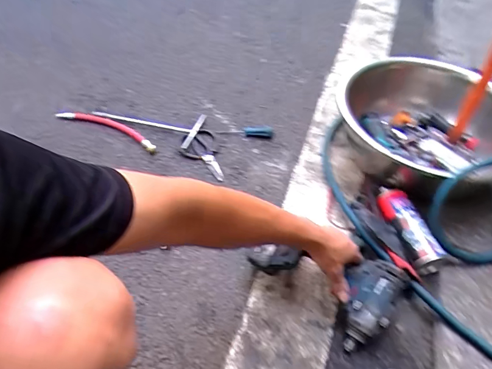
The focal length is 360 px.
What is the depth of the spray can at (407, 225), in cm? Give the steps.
Edge pixels: (380, 187), (437, 271)
Real size across the view ≈ 20.2 cm
Size in the image = √((437 - 380)² + (271 - 187)²) = 102 px
Depth = focal length × real size / size in the image = 360 × 20.2 / 102 = 71.3 cm
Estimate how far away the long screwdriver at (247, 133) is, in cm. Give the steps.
Edge pixels: (214, 132), (274, 133)
Real size across the view ≈ 15.9 cm
Size in the image = √((274 - 214)² + (133 - 132)²) = 60 px
Depth = focal length × real size / size in the image = 360 × 15.9 / 60 = 95.4 cm
